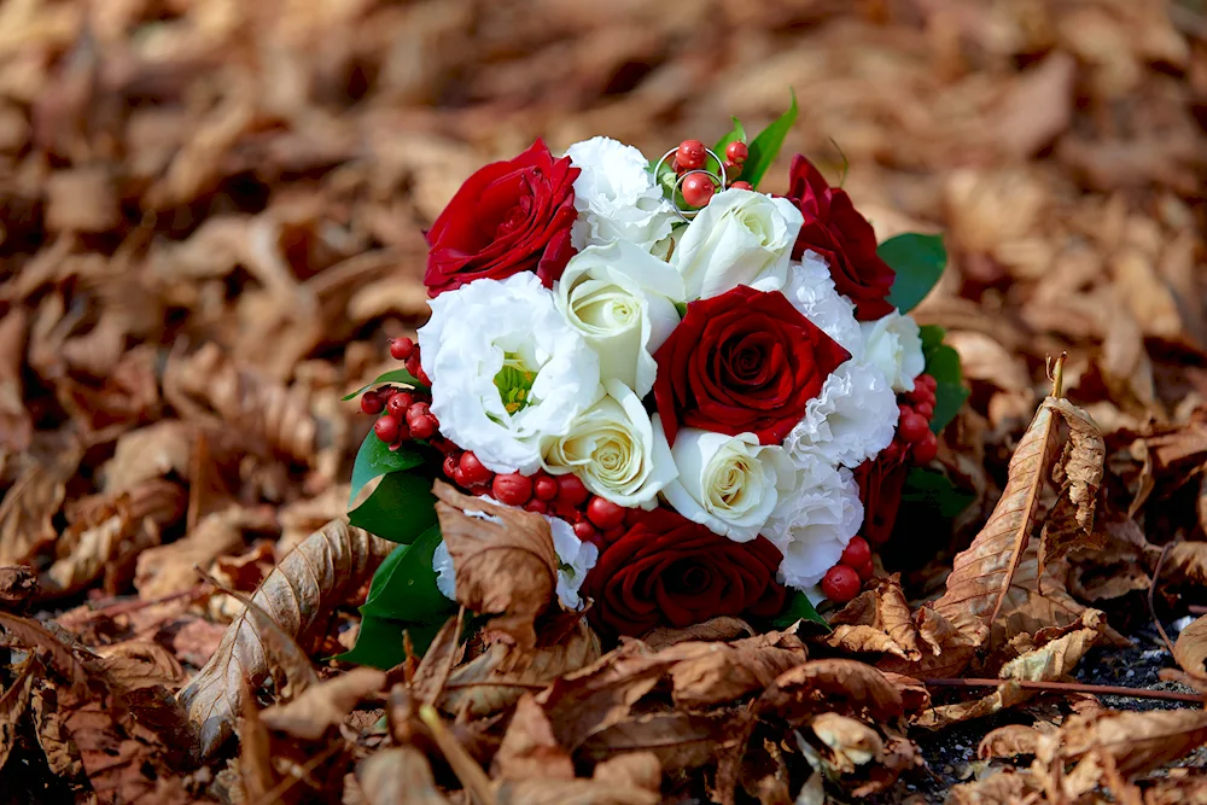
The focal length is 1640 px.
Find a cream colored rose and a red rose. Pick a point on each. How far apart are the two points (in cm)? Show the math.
Cream colored rose: at (622, 308), depth ~ 59.5 cm
Red rose: at (678, 577), depth ~ 61.8 cm
Gap in the image plane ~ 10.2 cm
Depth gap = 61.8 - 59.5 = 2.3 cm
Distance = sqrt(gap in the image plane**2 + depth gap**2) = sqrt(10.2**2 + 2.3**2) = 10.5 cm
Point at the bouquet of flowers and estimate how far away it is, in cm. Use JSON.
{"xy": [660, 385], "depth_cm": 59.9}
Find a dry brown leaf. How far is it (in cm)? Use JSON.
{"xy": [290, 610], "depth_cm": 63.6}
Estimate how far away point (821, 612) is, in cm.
64.3
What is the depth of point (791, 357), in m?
0.606
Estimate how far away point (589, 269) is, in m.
0.603
